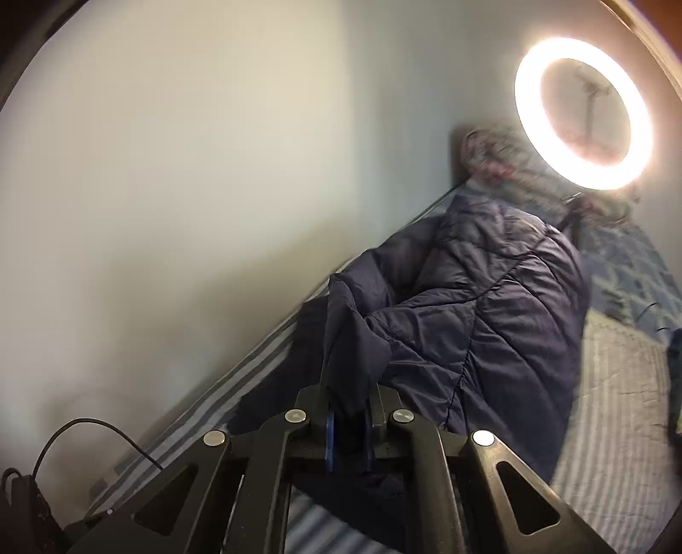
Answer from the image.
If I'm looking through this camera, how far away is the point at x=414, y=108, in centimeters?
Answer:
Around 51.8cm.
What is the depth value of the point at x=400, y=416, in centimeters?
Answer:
Around 7.5cm.
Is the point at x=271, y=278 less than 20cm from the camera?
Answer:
No.
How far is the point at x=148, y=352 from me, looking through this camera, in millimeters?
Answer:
Around 244mm.
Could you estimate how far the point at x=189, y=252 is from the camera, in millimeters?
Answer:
Around 257mm.
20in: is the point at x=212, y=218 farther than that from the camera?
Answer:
No.
